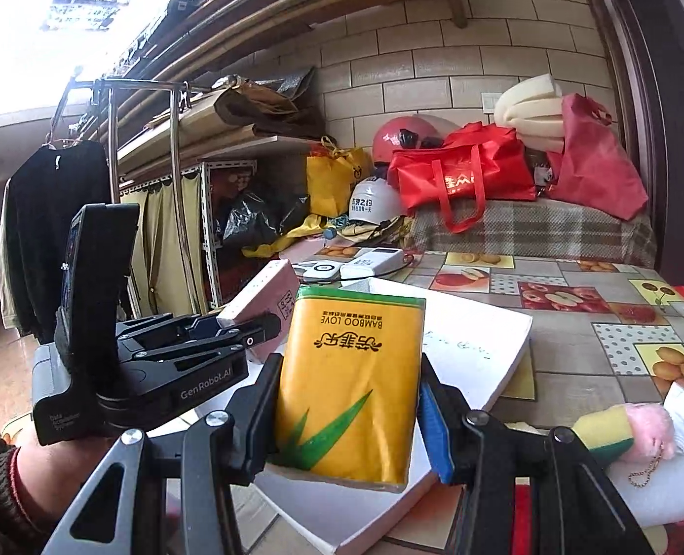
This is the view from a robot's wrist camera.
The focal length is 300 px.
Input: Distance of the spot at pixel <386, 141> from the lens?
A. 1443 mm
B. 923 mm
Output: B
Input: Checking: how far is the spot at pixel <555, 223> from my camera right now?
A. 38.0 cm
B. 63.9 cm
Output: B
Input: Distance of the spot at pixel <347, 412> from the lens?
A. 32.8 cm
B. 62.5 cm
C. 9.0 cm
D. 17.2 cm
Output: C
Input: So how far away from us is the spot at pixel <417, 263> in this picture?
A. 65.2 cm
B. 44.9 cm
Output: A
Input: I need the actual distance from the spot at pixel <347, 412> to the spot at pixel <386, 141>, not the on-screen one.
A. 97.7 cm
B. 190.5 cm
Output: A
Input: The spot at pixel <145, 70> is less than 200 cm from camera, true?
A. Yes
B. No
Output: A
